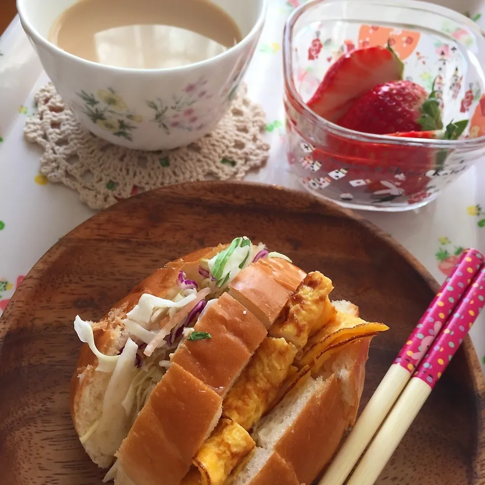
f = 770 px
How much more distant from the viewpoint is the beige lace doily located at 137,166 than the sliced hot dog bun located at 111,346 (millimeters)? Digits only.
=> 60
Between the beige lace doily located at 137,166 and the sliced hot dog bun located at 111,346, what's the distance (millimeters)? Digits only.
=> 93
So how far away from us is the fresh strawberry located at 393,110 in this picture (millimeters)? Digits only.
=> 332
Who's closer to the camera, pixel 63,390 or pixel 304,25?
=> pixel 63,390
